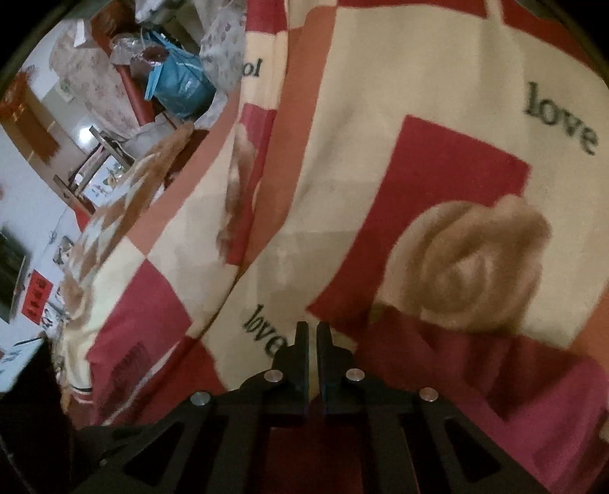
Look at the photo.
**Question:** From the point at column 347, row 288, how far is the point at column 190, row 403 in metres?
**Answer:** 0.122 metres

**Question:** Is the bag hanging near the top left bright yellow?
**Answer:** No, it's blue.

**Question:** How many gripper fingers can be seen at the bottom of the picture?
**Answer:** There are two gripper fingers.

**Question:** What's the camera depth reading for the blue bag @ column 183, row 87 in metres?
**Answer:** 0.497 metres

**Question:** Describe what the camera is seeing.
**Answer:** A dark two-fingered gripper points at fabric with a printed pattern that fills most of the view, with dark red cloth in front of it. Behind it on the left is a tilted view of a cluttered room with bags, pale walls and a dark screen.

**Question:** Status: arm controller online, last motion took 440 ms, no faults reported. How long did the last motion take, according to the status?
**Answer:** 440 ms

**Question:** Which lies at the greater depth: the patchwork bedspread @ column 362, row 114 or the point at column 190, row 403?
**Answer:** the patchwork bedspread @ column 362, row 114

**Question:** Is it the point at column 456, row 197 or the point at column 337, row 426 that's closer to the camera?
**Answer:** the point at column 337, row 426

